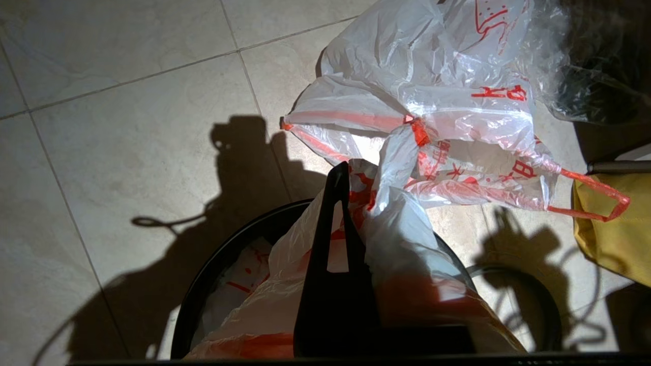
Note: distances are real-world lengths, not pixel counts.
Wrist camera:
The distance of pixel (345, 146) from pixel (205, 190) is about twenty-three centimetres.
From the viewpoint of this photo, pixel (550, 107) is sixty centimetres away.
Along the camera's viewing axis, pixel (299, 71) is fifty-four centimetres out.
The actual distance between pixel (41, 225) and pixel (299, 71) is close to forty-six centimetres.
